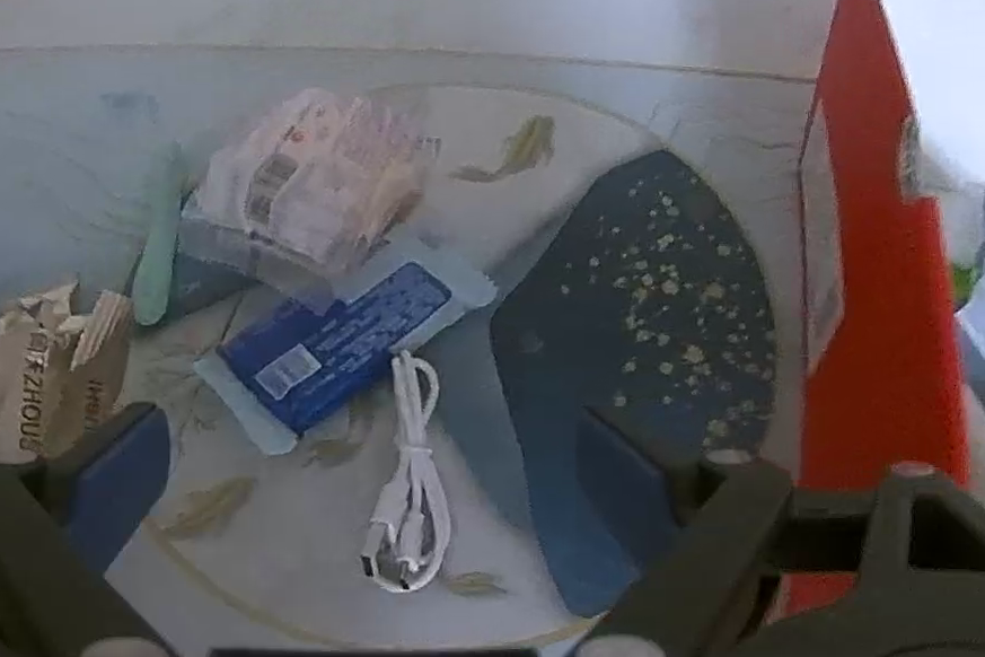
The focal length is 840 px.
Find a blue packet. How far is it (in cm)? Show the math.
Position in the image: (290, 369)
Opposite edges: (233, 412), (450, 253)
Size in the image = √((450 − 233)² + (412 − 253)²) = 269 px
Physical size ≈ 9.4 cm
Depth = focal length × physical size ÷ size in the image = 840 × 9.4 ÷ 269 = 29.4 cm
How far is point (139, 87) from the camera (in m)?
0.411
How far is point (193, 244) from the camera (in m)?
0.312
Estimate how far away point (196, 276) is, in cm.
32.4
